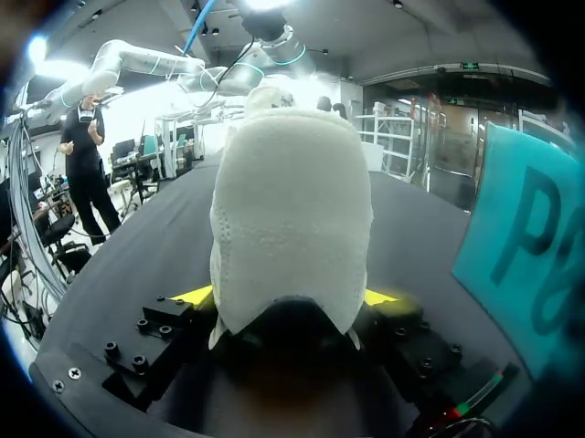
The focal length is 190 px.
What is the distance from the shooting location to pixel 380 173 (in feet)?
1.931

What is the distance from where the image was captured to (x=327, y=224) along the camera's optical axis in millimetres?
64

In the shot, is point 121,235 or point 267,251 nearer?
point 267,251

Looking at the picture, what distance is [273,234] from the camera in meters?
0.064

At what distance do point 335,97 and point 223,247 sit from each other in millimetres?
5665

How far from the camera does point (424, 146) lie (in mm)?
2545

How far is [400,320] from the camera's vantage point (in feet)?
0.203

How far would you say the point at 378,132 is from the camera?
3726 mm

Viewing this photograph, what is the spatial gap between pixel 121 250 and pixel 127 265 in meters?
0.044

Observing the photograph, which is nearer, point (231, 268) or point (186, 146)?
point (231, 268)

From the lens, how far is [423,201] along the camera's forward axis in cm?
35.3

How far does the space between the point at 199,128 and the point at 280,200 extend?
12.301 ft

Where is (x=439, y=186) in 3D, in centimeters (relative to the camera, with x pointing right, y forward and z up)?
(67.7, 64.4, 15.3)

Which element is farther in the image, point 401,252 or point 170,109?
point 170,109

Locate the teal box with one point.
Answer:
(535, 246)

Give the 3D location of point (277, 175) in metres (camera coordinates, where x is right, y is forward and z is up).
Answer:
(-0.003, 0.061, 0.015)

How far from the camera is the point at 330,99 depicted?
14.519ft

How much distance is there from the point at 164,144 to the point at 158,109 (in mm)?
436
